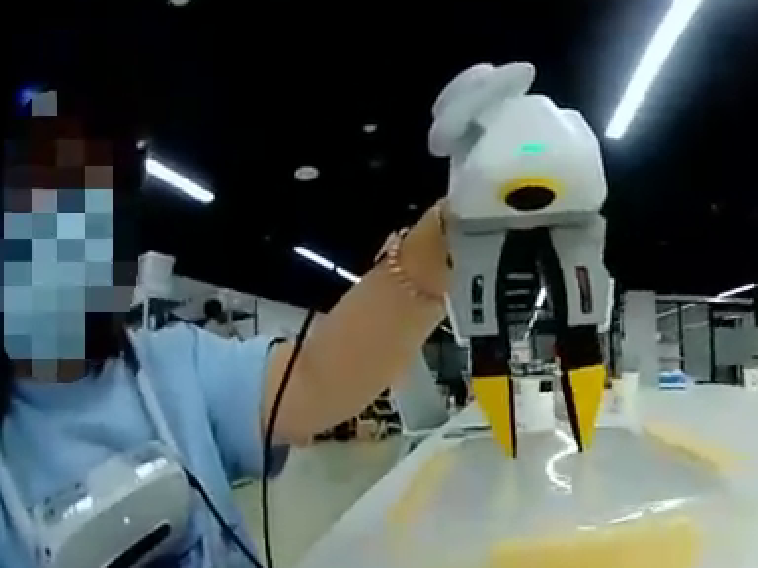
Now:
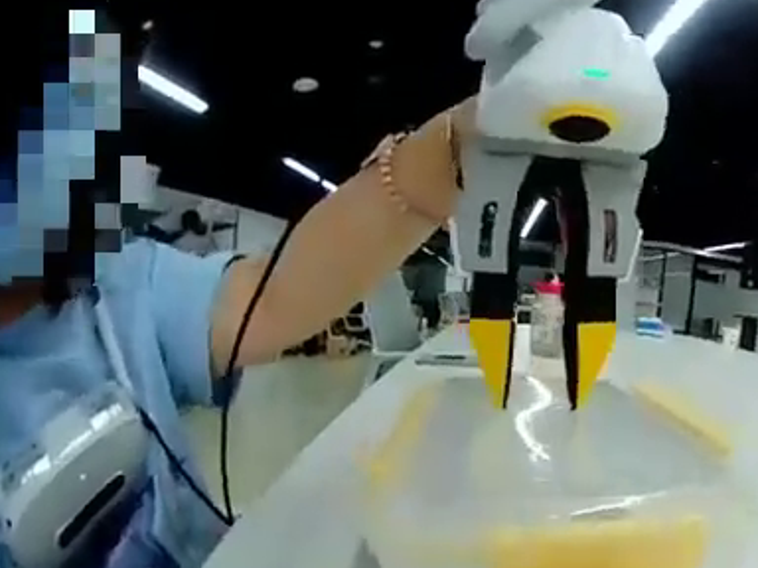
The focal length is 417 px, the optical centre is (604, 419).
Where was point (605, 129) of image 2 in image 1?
[551, 194]
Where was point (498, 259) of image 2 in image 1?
[489, 323]
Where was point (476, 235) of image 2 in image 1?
[469, 306]
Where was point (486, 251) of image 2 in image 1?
[479, 318]
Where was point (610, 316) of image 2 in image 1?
[596, 360]
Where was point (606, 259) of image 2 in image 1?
[585, 310]
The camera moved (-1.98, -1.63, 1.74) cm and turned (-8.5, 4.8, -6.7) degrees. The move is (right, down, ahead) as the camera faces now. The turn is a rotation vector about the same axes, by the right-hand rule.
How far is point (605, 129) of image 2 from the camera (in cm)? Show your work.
Match in image 1: (551, 194)
Lens distortion: too large to triangulate
Depth: about 12.4 cm
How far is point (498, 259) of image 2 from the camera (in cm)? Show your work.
Match in image 1: (489, 323)
Lens distortion: too large to triangulate
Depth: about 17.0 cm
